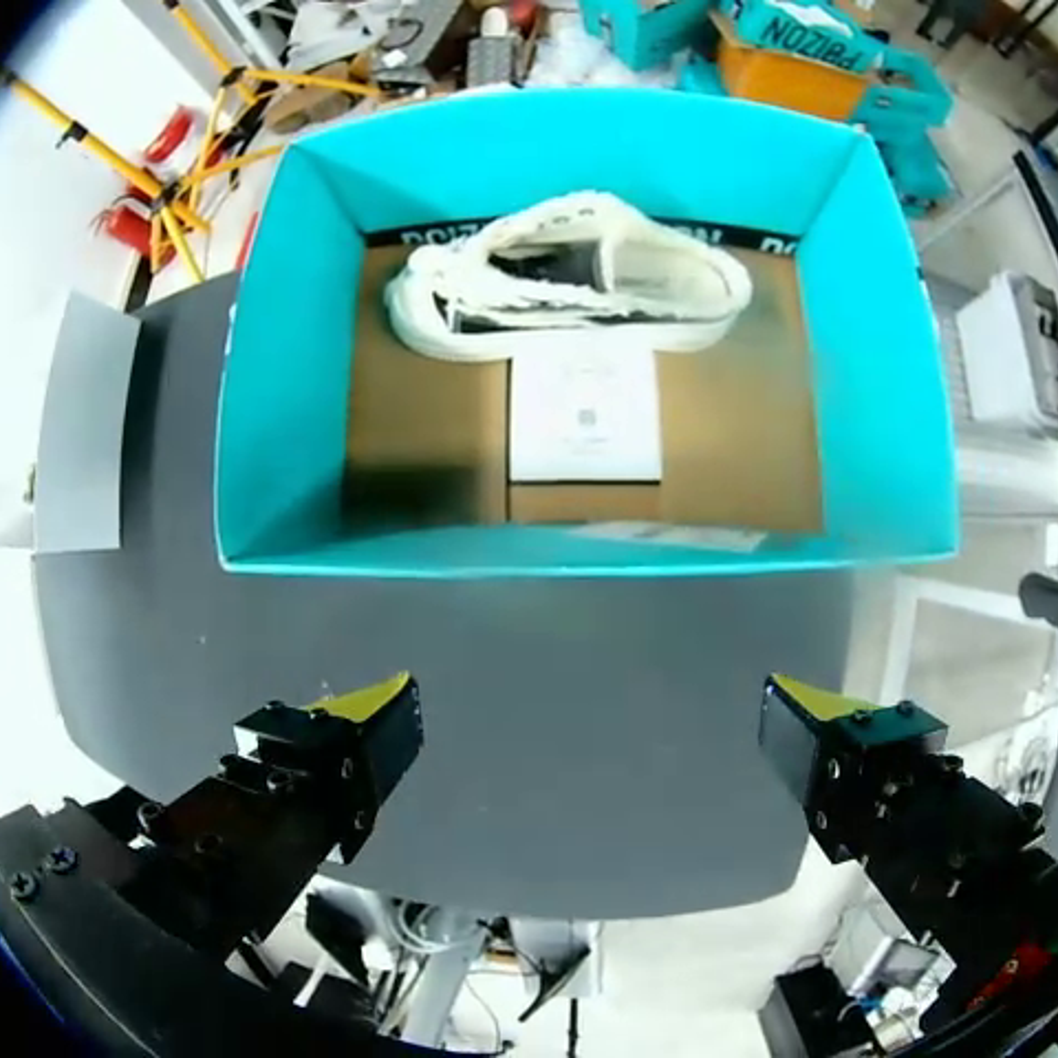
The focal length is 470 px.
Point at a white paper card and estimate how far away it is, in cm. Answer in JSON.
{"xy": [585, 415], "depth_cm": 34.9}
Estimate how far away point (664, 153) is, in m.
0.240
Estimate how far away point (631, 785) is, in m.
0.354
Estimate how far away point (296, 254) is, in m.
0.231
